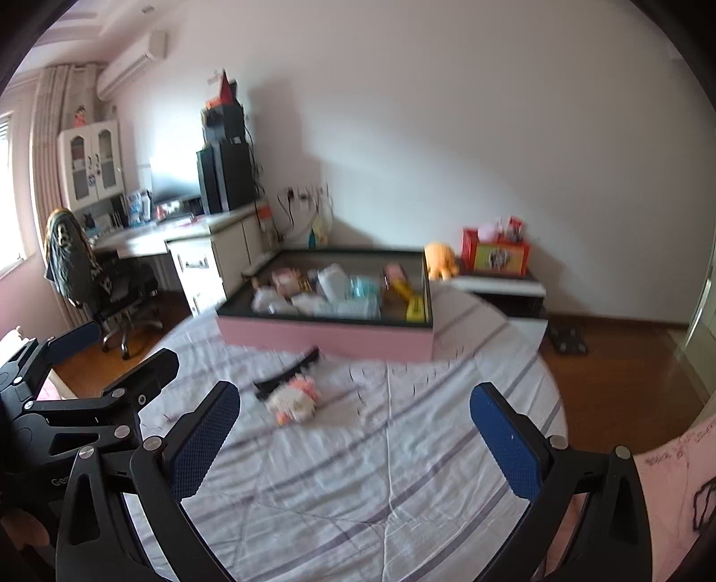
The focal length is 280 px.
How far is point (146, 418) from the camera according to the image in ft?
0.78

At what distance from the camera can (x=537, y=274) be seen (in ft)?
4.55

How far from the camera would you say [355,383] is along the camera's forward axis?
0.976 ft

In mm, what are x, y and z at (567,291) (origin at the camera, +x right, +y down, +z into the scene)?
(1384, -98, 1383)

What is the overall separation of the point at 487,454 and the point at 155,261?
253.8 cm

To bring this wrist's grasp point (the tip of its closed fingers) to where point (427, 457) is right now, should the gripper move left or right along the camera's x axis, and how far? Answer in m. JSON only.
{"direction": "right", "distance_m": 0.064}

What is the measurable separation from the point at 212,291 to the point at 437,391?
4.000 feet

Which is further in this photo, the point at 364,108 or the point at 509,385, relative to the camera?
the point at 364,108

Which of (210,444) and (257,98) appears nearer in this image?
(210,444)

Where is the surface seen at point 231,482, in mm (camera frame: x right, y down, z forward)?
(-106, 154, 189)

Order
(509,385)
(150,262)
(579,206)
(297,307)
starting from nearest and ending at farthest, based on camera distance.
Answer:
1. (509,385)
2. (297,307)
3. (579,206)
4. (150,262)

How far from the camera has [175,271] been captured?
6.341 ft

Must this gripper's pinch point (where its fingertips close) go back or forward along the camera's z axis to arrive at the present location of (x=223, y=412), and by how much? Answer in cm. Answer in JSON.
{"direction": "back", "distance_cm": 3.9}

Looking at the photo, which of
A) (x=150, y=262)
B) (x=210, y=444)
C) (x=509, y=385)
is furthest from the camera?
(x=150, y=262)

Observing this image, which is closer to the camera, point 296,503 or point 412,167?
point 296,503

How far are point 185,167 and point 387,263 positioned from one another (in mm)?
1568

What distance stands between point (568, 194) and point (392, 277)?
1.47m

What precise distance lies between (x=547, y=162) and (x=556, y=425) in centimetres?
150.4

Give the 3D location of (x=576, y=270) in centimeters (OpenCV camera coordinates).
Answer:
(140.5, -22.5, 130.3)

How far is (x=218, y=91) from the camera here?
955mm

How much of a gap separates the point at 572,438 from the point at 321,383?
3.971 feet

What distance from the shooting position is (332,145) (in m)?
1.27

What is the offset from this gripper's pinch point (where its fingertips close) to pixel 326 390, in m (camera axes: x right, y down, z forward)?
(-0.030, 0.055, 0.161)

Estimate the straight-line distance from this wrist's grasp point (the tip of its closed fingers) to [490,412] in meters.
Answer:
0.07

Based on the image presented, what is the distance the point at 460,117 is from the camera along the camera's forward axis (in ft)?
3.53

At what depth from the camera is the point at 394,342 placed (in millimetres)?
308

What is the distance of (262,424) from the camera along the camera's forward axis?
0.25 m
